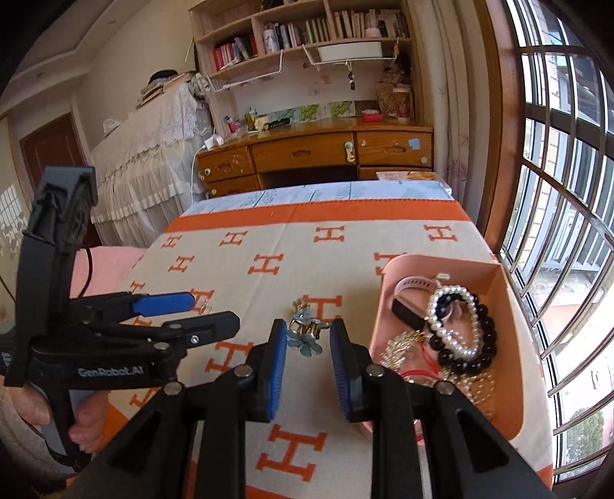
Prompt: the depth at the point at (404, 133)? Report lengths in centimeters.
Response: Roughly 79.7 cm

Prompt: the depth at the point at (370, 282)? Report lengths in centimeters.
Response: Roughly 27.1 cm

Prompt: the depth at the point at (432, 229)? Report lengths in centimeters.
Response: Roughly 32.9 cm

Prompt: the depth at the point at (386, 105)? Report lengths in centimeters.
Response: Roughly 103.2 cm

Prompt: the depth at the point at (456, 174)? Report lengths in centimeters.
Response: Roughly 80.7 cm

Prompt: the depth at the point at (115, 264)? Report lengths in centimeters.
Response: Roughly 72.4 cm

